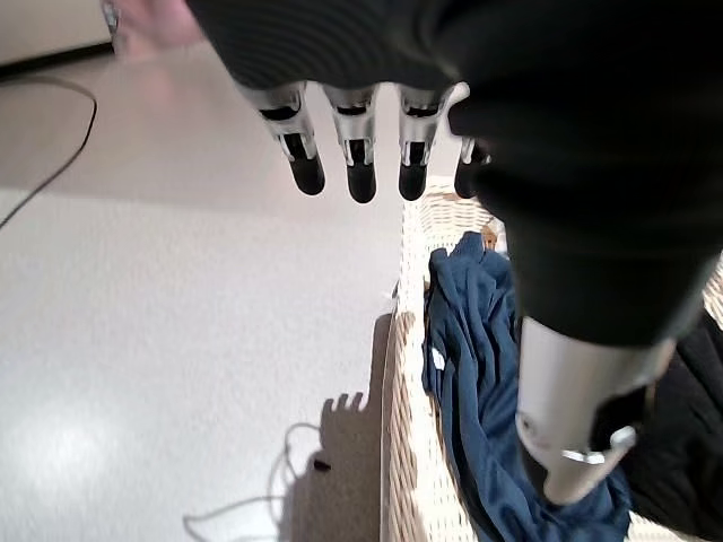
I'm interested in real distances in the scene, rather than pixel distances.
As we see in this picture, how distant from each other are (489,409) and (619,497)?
0.101m

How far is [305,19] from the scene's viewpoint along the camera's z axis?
5.8cm

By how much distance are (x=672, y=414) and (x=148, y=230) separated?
0.910 m

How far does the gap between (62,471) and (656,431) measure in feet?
2.347

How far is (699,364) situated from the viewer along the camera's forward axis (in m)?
0.260

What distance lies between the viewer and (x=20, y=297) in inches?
25.89

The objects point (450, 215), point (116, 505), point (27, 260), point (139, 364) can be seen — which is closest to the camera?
point (450, 215)

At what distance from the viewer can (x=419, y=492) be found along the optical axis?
0.240 metres

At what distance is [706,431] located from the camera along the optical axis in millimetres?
248

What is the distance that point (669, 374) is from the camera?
26.2 centimetres

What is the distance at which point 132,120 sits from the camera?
1004mm

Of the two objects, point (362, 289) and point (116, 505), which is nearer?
point (116, 505)

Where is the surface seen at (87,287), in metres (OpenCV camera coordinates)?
(-0.544, -0.008, 0.685)

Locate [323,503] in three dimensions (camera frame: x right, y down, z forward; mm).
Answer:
(-68, 314, 526)

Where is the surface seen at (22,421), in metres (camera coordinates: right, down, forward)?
(-0.531, 0.200, 0.536)

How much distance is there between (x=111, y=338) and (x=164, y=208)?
0.340 metres

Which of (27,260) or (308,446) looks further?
(27,260)

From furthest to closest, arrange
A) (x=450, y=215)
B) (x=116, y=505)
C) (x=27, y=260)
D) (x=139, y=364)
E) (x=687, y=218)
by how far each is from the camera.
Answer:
(x=27, y=260), (x=139, y=364), (x=116, y=505), (x=450, y=215), (x=687, y=218)

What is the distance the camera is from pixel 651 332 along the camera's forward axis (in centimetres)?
5.5

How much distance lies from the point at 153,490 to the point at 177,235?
1.671 ft

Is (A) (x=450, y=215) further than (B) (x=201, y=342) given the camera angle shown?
No

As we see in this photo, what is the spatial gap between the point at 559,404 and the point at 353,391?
58.6 centimetres

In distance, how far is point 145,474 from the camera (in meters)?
0.517
